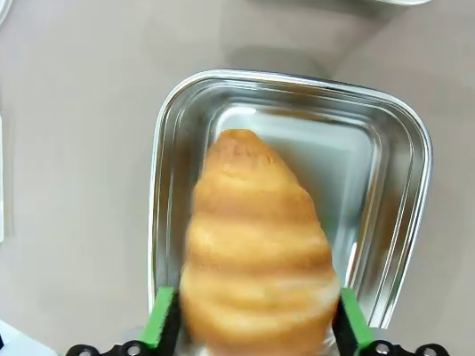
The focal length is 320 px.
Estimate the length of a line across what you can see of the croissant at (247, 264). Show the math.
Physical span ≈ 5.9 cm
Edge pixels: (185, 257), (336, 276)
Span in the image = sqrt((336 - 185)^2 + (276 - 257)^2) = 152 px
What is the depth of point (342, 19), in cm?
16.6
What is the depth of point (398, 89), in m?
0.173
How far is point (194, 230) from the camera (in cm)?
11.5
